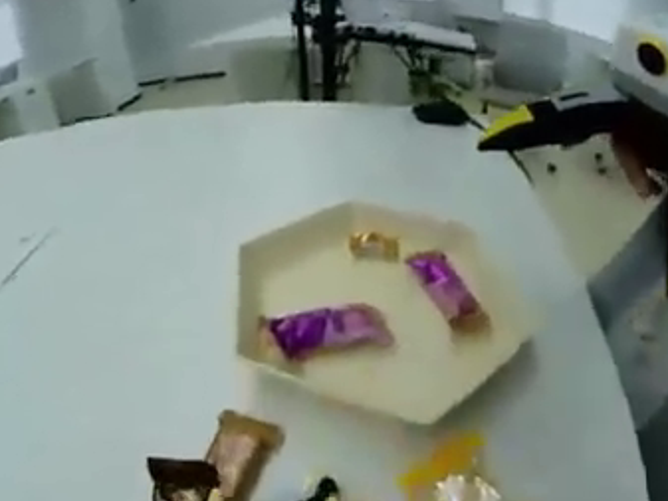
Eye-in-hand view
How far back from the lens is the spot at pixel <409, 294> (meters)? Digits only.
0.32
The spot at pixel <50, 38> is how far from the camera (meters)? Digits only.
3.07
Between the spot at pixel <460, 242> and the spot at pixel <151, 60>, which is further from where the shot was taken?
spot at pixel <151, 60>
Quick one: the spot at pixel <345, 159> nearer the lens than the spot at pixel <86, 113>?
Yes
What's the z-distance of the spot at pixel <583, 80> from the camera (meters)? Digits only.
3.60
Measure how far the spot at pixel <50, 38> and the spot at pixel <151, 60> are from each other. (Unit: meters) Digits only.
1.29
